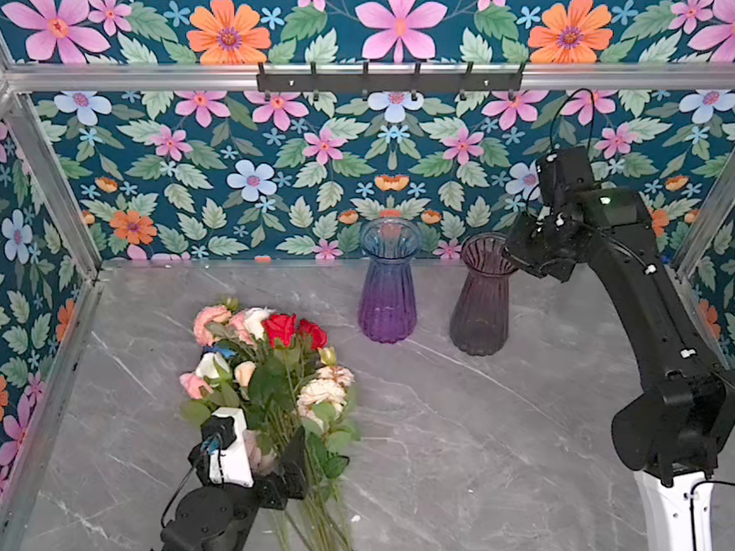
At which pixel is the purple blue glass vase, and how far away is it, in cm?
(387, 282), 97.0 cm
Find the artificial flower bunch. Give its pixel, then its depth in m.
(274, 375), 0.967 m
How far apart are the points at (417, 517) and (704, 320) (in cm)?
71.2
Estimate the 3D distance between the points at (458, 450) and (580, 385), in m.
0.256
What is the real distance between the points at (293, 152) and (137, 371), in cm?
46.1
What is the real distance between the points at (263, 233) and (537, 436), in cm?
62.6
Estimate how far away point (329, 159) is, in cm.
108.2
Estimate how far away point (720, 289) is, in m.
1.151
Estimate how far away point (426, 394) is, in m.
1.040
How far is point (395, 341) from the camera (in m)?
1.088
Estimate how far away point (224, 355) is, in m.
1.022
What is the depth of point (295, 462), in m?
0.728
